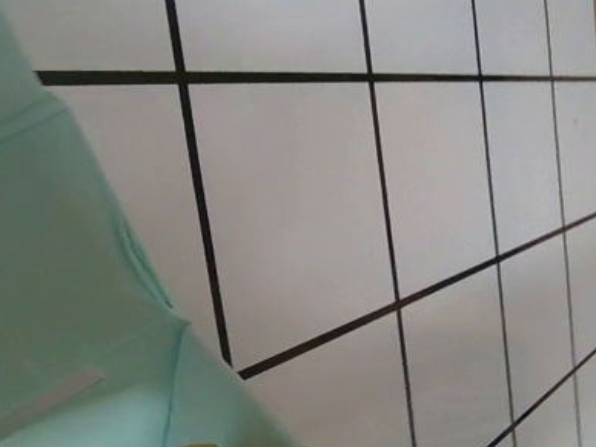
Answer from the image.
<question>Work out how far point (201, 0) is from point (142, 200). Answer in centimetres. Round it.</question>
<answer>about 7 centimetres</answer>
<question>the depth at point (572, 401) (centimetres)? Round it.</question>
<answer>about 42 centimetres</answer>
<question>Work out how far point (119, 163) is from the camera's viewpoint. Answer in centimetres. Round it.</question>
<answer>about 18 centimetres</answer>
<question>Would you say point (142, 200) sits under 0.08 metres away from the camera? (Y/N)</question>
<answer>N</answer>
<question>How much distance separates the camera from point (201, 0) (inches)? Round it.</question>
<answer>about 8 inches</answer>
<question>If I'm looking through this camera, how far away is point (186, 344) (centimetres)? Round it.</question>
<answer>about 19 centimetres</answer>
